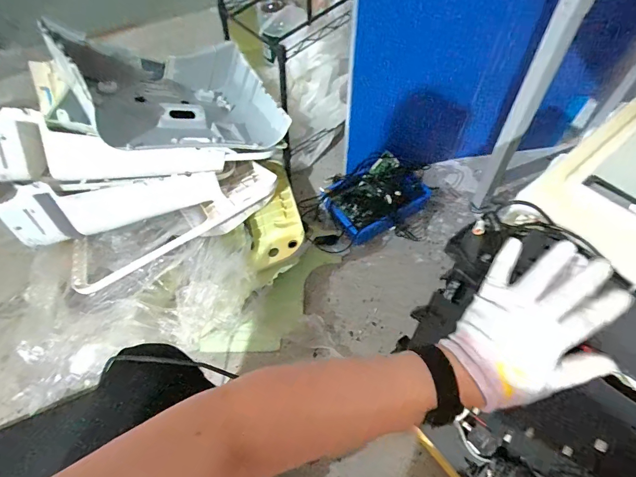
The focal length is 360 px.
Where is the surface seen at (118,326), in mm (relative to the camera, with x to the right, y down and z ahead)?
(-435, 192, 791)

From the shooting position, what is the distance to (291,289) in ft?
3.357

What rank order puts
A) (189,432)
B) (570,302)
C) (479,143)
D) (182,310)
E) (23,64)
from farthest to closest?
(479,143), (23,64), (182,310), (570,302), (189,432)

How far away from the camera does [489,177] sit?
106.8 centimetres

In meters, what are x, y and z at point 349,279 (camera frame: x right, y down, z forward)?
(0.092, 0.123, 1.081)

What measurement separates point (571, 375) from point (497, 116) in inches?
41.37

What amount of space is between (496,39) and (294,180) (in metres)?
0.725

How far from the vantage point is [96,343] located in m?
0.764

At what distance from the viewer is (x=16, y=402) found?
0.830 metres

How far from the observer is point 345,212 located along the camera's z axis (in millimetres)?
1120

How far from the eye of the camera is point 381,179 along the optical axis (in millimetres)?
1130

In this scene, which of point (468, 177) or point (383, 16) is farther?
point (468, 177)

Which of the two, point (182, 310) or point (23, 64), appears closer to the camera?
point (182, 310)

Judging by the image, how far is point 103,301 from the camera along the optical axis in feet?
2.899

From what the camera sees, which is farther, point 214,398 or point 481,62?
point 481,62

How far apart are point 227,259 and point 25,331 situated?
517mm

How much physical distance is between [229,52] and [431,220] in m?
0.816

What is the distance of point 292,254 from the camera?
0.975 meters

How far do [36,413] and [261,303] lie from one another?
0.565 meters

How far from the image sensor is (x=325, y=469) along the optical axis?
78.9 centimetres

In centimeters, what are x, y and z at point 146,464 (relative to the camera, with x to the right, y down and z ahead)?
(-10.4, 13.7, 22.0)

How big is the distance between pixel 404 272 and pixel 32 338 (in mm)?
990

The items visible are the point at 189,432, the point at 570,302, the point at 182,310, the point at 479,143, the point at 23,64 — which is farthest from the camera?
the point at 479,143
